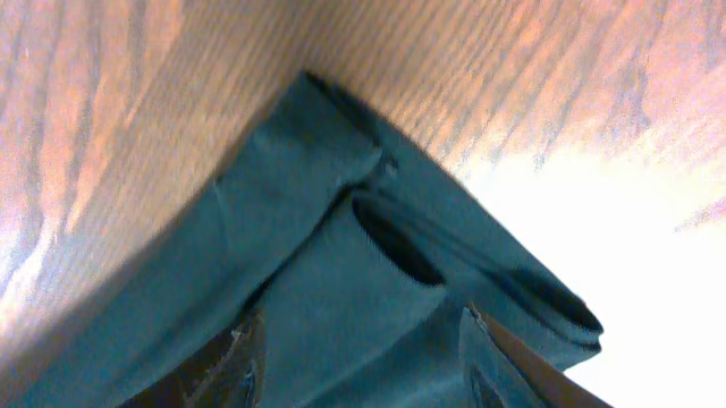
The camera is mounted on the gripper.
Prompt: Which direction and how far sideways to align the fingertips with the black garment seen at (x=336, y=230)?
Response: 0.4 inches to the left.

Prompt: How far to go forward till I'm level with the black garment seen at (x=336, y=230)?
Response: 2.9 inches.

